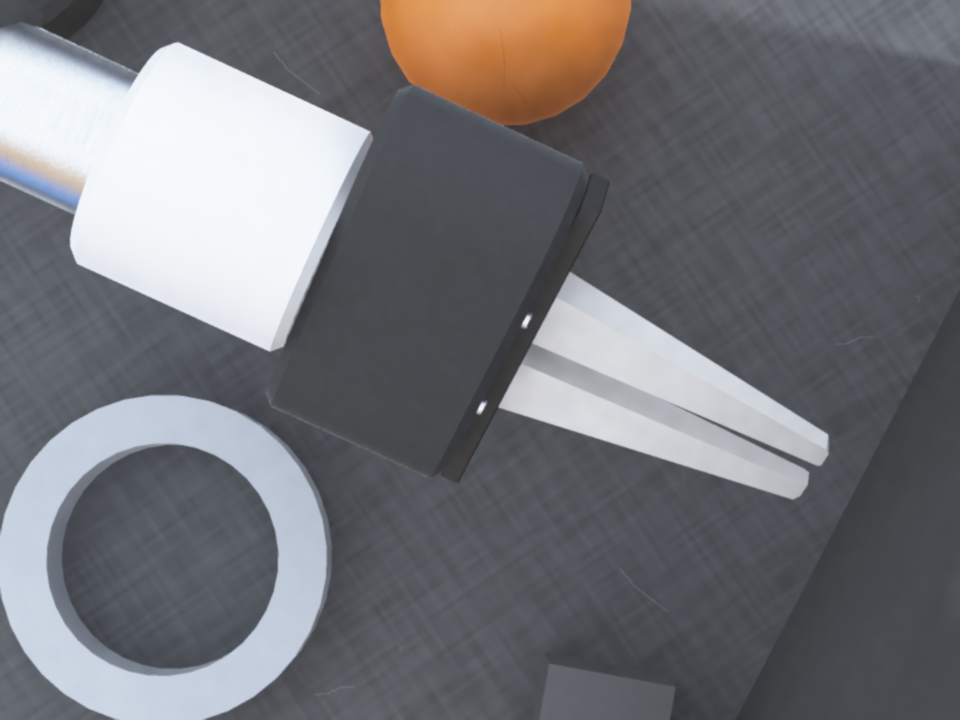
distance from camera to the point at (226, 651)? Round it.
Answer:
26 in.
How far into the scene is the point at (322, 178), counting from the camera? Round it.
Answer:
21 in.
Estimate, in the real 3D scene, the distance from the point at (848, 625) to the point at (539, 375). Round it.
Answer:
5 in.
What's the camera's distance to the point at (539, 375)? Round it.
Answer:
22 in.
